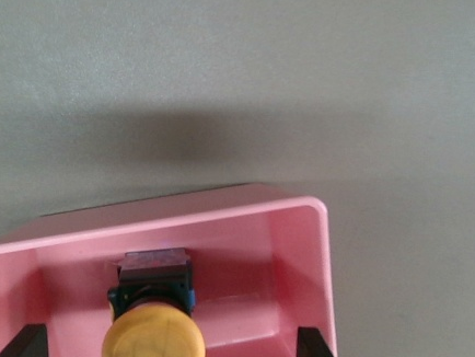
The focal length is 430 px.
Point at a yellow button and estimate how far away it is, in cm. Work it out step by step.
Pixel: (153, 352)
Edges: (102, 352), (205, 352)
Apparent size = 205 - 102 = 103 px
True size ≈ 3.7 cm
Distance from the camera = focal length × true size / apparent size = 430 × 3.7 / 103 = 15.4 cm
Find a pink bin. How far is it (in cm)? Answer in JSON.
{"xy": [256, 239], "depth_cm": 23.2}
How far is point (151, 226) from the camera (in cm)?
15.4
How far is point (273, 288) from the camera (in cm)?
23.9
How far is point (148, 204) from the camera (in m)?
0.203
